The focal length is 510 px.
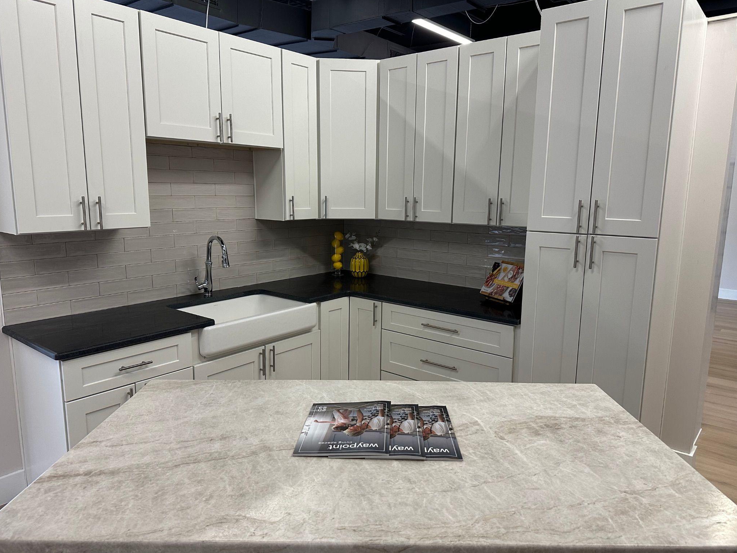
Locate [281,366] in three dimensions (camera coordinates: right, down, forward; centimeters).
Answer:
(-54, 56, 315)

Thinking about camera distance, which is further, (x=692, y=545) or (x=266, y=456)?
(x=266, y=456)

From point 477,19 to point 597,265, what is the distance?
11.3 ft

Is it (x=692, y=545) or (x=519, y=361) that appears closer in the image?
(x=692, y=545)

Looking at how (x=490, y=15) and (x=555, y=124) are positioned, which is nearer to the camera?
(x=555, y=124)

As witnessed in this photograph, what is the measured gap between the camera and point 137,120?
2593 millimetres

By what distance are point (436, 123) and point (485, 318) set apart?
4.35ft

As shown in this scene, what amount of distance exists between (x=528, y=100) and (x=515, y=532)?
100 inches

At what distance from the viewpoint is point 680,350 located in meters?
2.84

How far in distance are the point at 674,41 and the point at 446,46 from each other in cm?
410

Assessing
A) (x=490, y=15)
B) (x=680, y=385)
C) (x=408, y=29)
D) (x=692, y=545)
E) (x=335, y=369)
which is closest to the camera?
(x=692, y=545)

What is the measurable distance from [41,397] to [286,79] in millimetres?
2290

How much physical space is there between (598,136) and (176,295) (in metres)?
2.60

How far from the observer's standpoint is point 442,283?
12.6 ft

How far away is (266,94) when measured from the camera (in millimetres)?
3176

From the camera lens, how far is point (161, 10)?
4.07m

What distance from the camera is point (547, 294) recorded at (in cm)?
277

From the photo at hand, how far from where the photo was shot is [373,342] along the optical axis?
3571 mm

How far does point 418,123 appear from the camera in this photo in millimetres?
3410

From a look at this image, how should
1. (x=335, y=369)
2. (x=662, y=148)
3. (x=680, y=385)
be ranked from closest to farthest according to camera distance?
(x=662, y=148) < (x=680, y=385) < (x=335, y=369)

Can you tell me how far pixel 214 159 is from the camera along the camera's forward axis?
334 cm

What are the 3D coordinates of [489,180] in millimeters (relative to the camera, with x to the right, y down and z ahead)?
(752, -599, 3150)

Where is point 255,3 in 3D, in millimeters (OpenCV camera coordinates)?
(-967, -2325, 4320)
